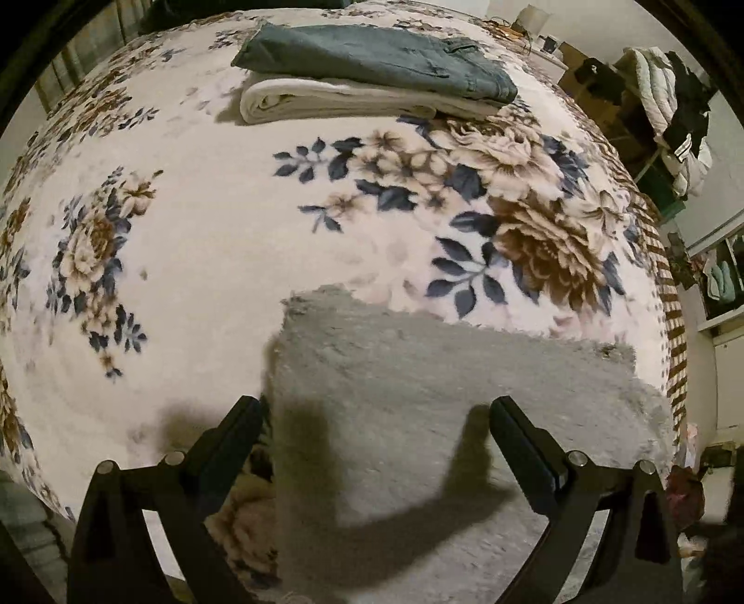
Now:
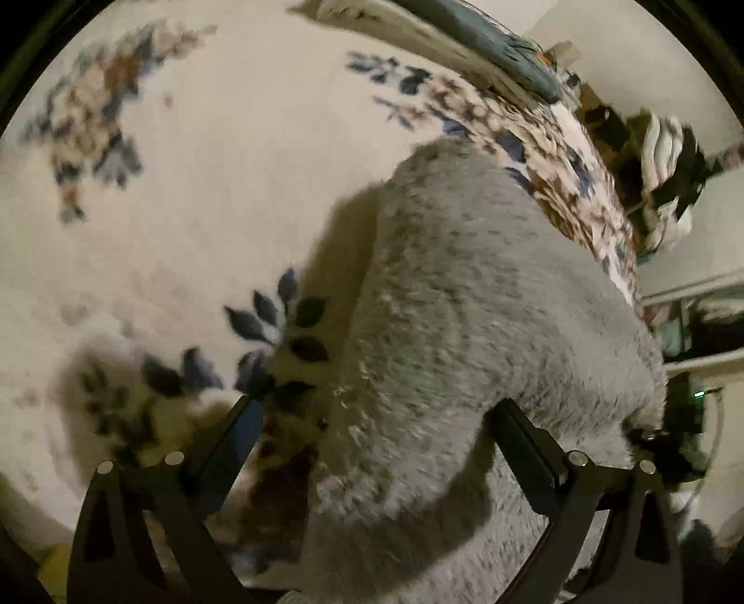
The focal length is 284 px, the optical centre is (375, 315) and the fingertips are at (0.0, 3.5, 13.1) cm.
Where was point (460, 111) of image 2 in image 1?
[397, 171]
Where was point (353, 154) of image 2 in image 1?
[288, 283]
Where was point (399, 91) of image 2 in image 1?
[328, 180]
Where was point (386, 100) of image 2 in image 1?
[311, 205]
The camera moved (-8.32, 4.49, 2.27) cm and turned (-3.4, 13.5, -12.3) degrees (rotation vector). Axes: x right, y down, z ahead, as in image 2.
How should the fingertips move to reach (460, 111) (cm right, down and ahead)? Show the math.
In image 1: (397, 171)
Lens distortion: too large to triangulate
Depth: about 20.3 cm
Right of the camera: about 7.7 cm
Down from the camera: about -18.8 cm
Offset = (right, down, depth) - fingertips = (7.7, -18.8, 20.3) - (0.0, 3.5, 13.1) = (7.7, -22.3, 7.2) cm
Would the fingertips close on that exact spot? no
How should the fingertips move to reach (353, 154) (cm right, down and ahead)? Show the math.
In image 1: (288, 283)
Lens distortion: noticeable, but triangulation still works here
Without the rotation = (288, 283) rotated by (3.4, -13.5, 12.3) degrees = (219, 234)
Parallax in x = 219 - 353 = -134 px
Pixels from centre = 219 - 375 = -156 px
Depth = (focal length * move right - pixels from centre * move ahead) / parallax = (284 * (-8.32) - (-156) * 2.27) / (-134) = (-2362.88 - (-354.12)) / (-134) = -2008.76 / (-134) = 15.0 cm
Right of the camera: about -1.3 cm
Down from the camera: about -9.7 cm
Offset = (right, down, depth) - fingertips = (-1.3, -9.7, 15.0) - (0.0, 3.5, 13.1) = (-1.3, -13.2, 1.9) cm
Would the fingertips close on that exact spot? no
